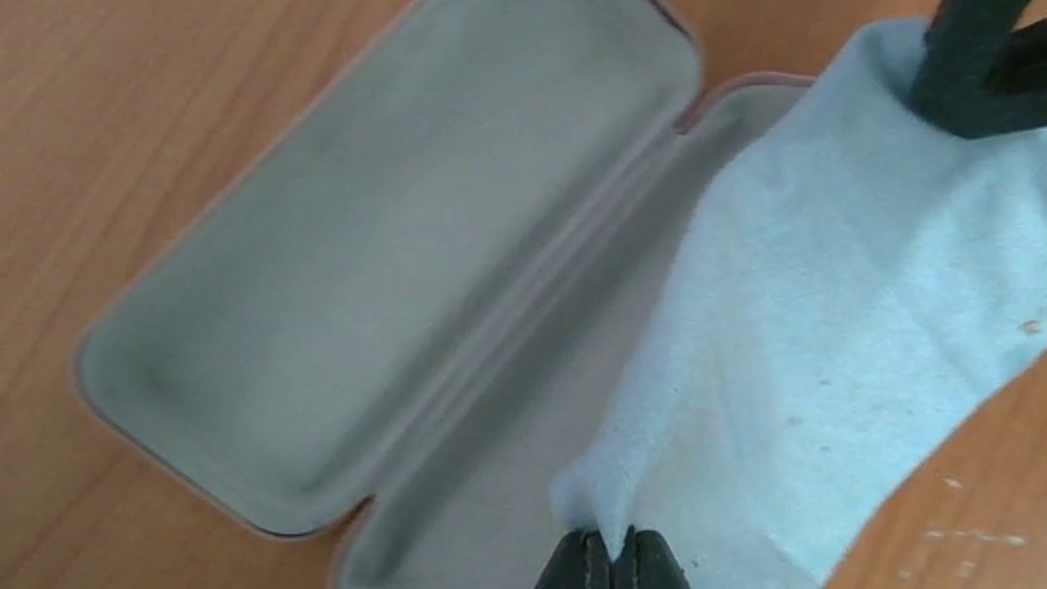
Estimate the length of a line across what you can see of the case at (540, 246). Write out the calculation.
Actual size ≈ 15.2 cm
Opposite edges: (262, 529), (698, 88)
Size in pixels = √((698 - 262)² + (529 - 88)²) = 620 px
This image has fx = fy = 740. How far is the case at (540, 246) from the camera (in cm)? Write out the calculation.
Depth = focal length · actual size / size in pixels = 740 · 15.2 / 620 = 18.1 cm
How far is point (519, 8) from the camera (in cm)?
19.4
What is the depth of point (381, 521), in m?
0.176
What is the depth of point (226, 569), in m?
0.182
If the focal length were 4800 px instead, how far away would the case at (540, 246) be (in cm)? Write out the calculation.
Depth = focal length · actual size / size in pixels = 4800 · 15.2 / 620 = 117.7 cm
